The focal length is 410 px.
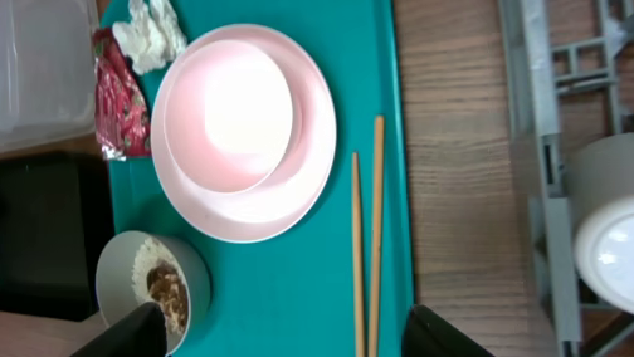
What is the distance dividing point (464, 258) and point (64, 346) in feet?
1.574

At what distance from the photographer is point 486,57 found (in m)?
0.292

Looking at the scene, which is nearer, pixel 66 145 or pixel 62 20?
pixel 62 20

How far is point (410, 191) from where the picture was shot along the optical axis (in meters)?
0.317

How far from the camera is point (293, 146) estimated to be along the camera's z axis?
31.5cm

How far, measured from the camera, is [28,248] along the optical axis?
49.5 cm

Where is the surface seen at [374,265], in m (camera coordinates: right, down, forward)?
(0.044, 0.068, 0.325)

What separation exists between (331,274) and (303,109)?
13.8 centimetres

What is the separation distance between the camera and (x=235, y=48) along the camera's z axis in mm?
316

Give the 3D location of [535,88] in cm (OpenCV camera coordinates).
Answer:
(9.8, -4.1, 19.2)

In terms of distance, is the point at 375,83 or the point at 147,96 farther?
the point at 147,96

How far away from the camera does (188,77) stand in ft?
1.104

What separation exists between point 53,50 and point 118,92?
0.072 m

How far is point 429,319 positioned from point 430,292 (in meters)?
0.247

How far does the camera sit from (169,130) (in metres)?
0.337

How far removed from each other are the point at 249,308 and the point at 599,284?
0.274 m

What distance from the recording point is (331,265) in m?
0.342

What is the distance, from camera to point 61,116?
1.256ft

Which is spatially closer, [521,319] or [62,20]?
[521,319]

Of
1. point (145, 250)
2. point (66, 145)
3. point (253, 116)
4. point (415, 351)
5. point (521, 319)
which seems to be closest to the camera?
point (415, 351)

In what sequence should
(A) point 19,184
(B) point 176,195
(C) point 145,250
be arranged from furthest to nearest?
(A) point 19,184, (C) point 145,250, (B) point 176,195

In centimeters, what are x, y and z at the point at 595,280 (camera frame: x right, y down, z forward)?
(12.1, 4.5, 18.8)

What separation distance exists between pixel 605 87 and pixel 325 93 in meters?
0.176
